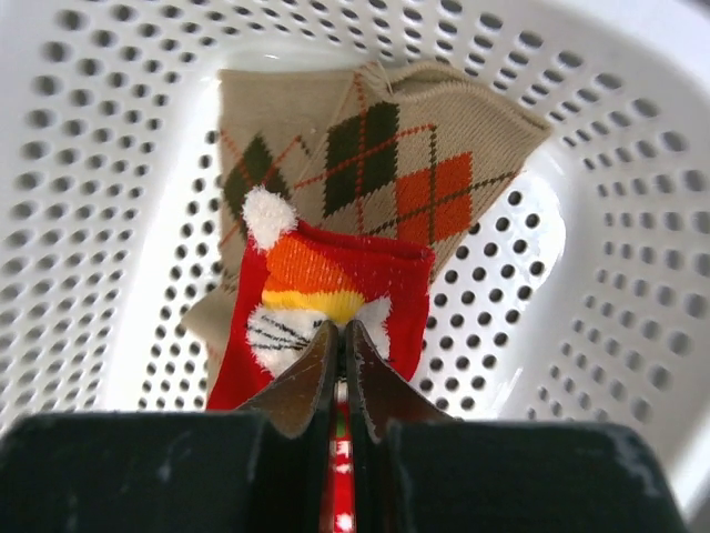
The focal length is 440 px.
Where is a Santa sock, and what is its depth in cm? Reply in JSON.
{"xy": [306, 277], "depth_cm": 13.5}
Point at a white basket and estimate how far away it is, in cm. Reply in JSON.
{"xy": [600, 230], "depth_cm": 16.8}
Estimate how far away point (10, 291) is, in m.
0.169
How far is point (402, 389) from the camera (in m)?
0.089
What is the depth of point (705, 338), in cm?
11.8
